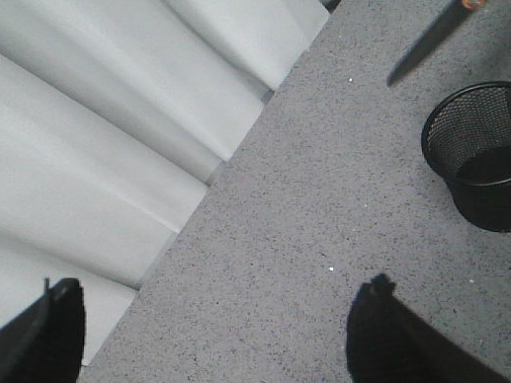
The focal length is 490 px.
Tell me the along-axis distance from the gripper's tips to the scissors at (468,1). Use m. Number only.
0.206
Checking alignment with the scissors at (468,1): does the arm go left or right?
right
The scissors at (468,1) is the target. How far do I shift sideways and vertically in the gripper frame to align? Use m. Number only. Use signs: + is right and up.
0.149, 0.067
